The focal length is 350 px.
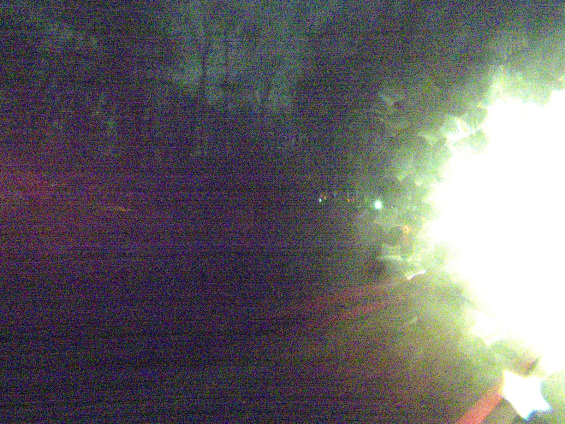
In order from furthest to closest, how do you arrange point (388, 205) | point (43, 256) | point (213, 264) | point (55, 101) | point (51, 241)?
point (388, 205)
point (213, 264)
point (55, 101)
point (51, 241)
point (43, 256)

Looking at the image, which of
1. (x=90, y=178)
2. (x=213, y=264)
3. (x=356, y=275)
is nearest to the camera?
(x=90, y=178)

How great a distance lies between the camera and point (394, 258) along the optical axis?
38.2 feet

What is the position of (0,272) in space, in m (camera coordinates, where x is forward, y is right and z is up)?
(3.73, -3.05, -0.62)

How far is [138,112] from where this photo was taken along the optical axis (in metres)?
4.64

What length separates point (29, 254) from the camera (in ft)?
11.3

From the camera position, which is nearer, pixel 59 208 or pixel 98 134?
pixel 59 208

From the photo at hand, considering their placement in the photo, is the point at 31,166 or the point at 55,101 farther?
the point at 55,101

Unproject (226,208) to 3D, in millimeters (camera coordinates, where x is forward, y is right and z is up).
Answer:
(6230, -984, 62)

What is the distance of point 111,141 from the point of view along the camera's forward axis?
4.72 m

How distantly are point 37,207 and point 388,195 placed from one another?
9.85 metres

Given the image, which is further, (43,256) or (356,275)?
(356,275)

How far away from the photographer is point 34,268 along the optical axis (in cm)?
351

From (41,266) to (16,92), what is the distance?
7.02ft

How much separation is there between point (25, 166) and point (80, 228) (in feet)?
2.71

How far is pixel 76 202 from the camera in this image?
13.7ft

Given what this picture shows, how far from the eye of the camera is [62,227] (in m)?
3.89

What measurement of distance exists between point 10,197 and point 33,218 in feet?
0.95

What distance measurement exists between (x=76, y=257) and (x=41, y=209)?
0.69 meters

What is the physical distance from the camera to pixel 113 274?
698 inches

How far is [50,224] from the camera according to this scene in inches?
162

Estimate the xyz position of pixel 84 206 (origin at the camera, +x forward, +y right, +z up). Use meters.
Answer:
(3.78, -2.15, 0.06)

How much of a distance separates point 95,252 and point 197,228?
295 centimetres
